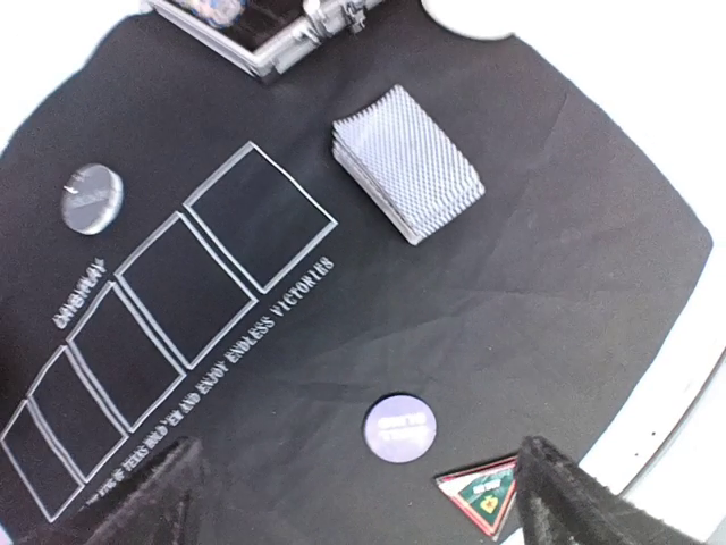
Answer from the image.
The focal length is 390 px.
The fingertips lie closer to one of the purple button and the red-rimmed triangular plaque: the purple button.
